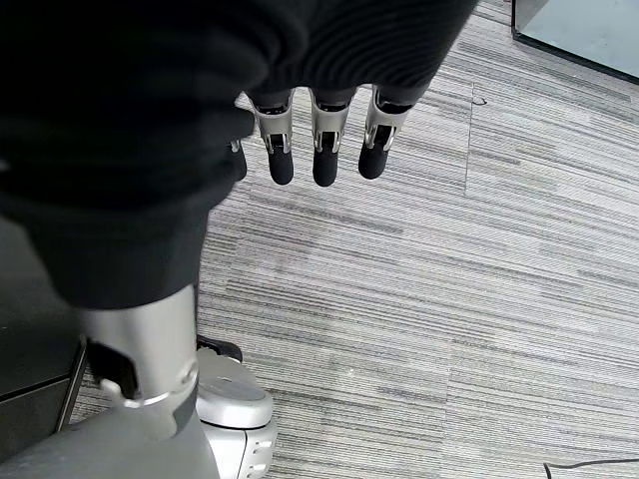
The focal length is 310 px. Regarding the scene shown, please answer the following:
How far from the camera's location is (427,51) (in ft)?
0.277

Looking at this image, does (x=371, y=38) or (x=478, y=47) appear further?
(x=478, y=47)

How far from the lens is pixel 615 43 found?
0.768 meters

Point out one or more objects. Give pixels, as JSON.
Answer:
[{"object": "floor", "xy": [449, 300]}]

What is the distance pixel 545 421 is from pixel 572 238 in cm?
39.3

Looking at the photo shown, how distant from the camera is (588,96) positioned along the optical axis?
0.794m

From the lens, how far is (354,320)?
59.2 centimetres

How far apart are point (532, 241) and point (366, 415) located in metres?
0.509

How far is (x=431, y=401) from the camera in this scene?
581 mm

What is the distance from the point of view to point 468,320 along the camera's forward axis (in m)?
0.623

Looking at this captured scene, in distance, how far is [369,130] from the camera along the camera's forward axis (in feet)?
0.512

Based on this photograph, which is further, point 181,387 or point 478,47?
point 478,47

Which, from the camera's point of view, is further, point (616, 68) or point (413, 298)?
point (616, 68)

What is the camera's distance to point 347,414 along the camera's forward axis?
1.827 ft

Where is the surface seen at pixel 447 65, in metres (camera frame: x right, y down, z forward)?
(0.342, -0.448, 0.747)

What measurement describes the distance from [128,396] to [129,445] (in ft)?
0.315

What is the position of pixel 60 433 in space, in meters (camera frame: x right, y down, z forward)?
(-0.113, 0.084, 0.147)

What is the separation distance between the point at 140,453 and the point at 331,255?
0.493 metres
